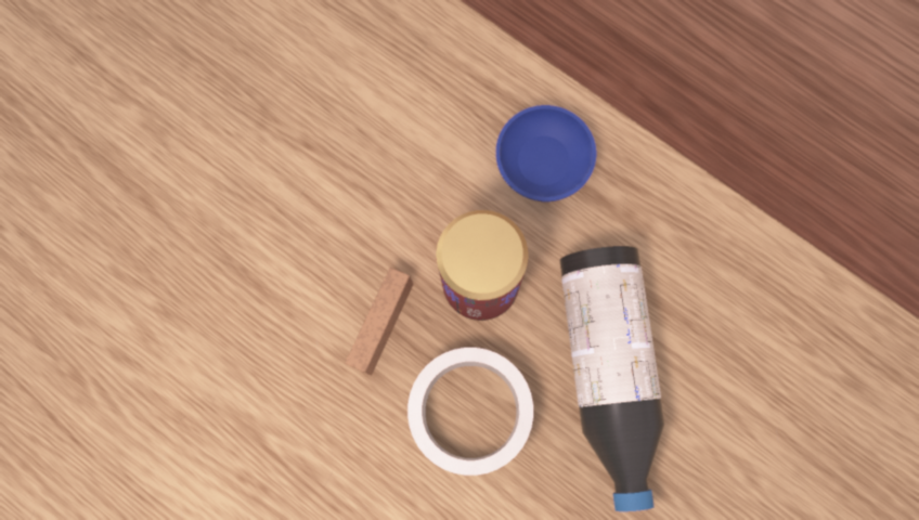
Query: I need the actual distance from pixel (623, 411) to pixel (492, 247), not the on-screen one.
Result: 0.161m
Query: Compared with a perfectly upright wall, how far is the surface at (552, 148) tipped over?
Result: 90°
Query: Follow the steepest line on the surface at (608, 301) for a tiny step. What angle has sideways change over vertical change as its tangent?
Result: 85°
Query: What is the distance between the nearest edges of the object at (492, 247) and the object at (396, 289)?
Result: 0.025m
